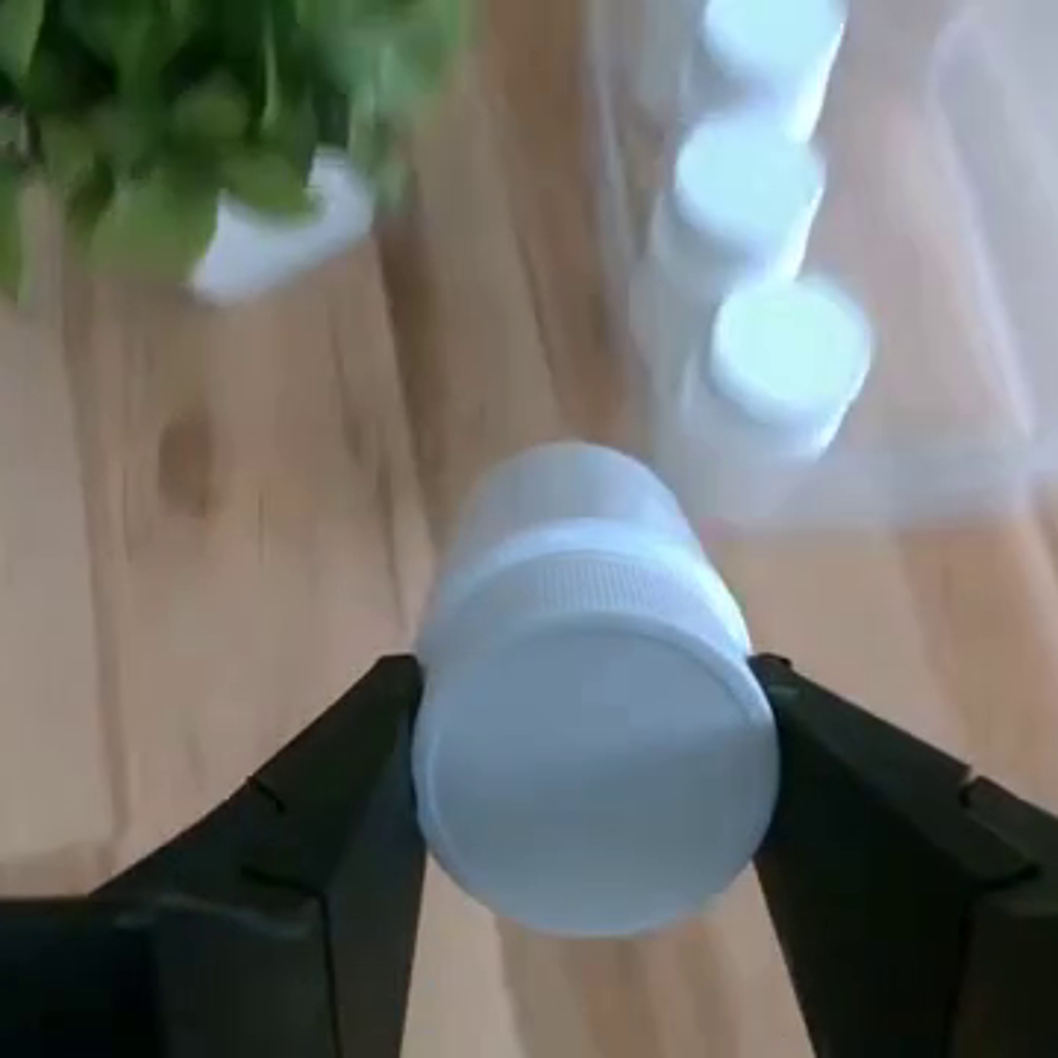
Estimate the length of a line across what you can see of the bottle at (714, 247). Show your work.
True size ≈ 3.7 cm
Edge pixels: (651, 226), (796, 275)
Size in pixels = sqrt((796 - 651)^2 + (275 - 226)^2) = 153 px
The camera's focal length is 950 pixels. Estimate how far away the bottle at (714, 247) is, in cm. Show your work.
Distance = focal length * true size / size in pixels = 950 * 3.7 / 153 = 23.0 cm
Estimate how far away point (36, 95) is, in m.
0.19
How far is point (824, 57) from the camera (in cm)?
23.8
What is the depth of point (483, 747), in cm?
9.0
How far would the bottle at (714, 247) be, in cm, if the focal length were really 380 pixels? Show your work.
Distance = focal length * true size / size in pixels = 380 * 3.7 / 153 = 9.2 cm
